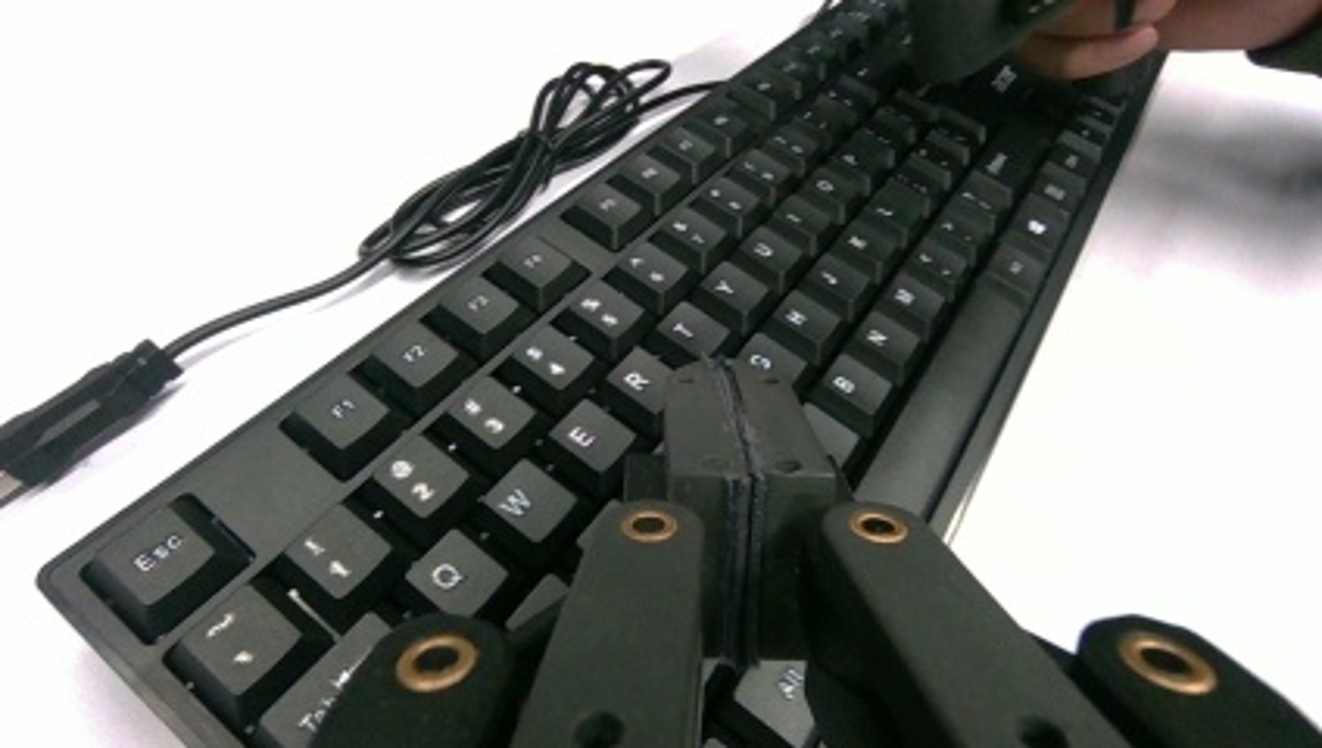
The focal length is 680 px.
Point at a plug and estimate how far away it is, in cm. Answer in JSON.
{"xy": [79, 412], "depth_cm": 13.7}
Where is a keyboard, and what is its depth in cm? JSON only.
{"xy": [516, 359], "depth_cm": 14.9}
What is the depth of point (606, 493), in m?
0.14
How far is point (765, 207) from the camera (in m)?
0.20
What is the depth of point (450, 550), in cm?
12.3
